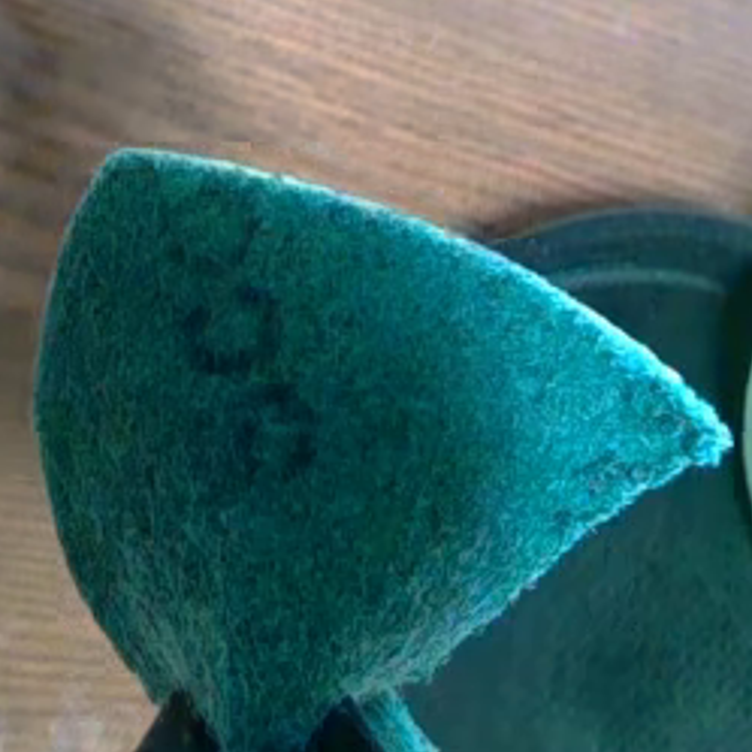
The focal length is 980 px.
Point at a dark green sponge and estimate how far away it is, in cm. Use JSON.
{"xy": [348, 421], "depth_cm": 8.1}
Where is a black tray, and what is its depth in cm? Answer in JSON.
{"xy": [656, 723], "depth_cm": 31.5}
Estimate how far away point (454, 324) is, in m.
0.082
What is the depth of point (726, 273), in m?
0.357
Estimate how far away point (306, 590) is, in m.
0.081
